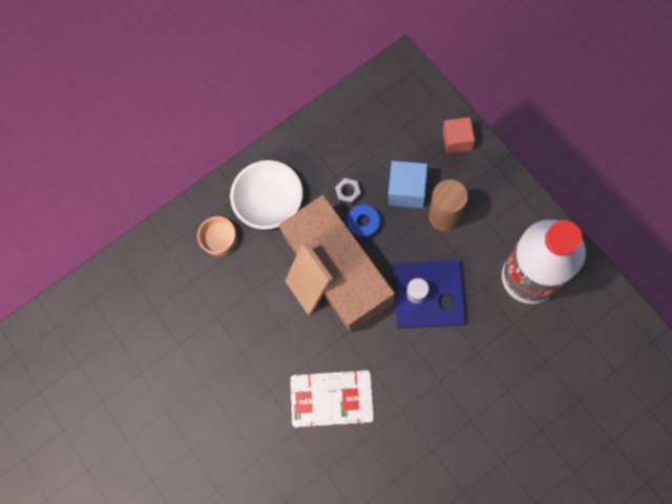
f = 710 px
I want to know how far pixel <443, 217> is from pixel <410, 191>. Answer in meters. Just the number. 0.05
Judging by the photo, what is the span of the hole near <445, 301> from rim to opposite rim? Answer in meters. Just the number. 0.02
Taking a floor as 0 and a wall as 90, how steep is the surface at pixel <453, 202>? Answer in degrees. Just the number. 0
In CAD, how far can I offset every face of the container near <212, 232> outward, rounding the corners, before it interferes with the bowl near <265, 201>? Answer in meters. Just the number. 0.01
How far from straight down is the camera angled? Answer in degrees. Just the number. 16
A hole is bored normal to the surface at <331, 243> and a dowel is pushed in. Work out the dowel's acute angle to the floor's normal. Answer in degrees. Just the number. 0
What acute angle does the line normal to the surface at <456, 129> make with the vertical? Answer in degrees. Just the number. 0
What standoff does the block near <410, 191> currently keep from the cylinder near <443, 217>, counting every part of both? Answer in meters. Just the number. 0.01
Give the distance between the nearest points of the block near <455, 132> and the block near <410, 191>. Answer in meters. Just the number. 0.04
